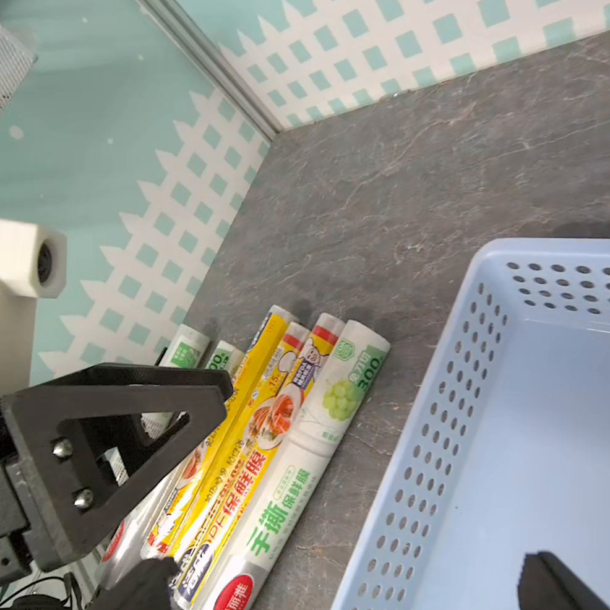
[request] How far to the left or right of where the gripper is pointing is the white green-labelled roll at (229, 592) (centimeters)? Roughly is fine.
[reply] Probably 10 cm left.
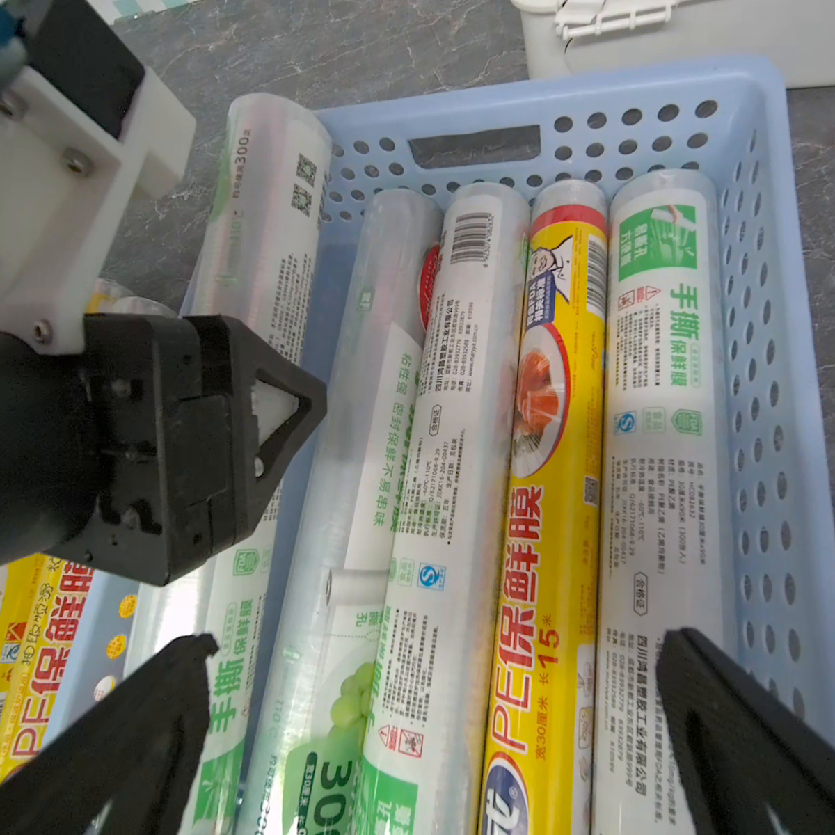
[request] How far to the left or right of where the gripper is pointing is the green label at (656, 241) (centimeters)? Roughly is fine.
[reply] Probably 10 cm right.
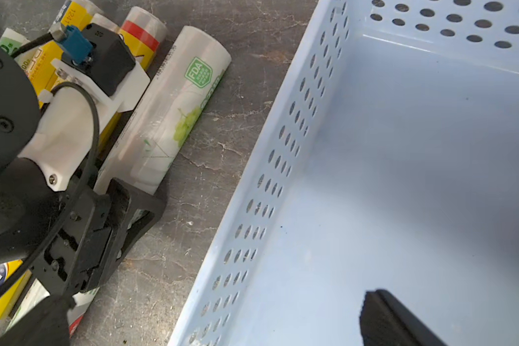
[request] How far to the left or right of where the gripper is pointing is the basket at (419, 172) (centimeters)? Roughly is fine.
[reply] Probably 14 cm right.
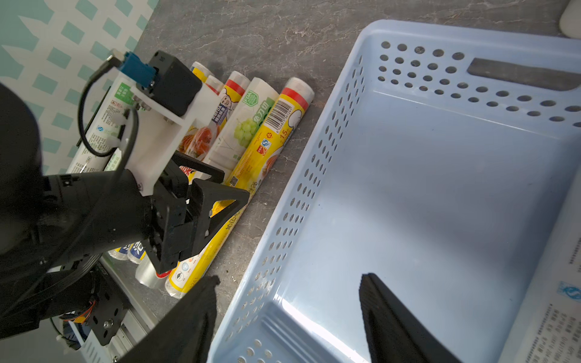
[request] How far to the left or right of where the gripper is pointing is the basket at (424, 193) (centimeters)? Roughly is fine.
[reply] Probably 15 cm right.
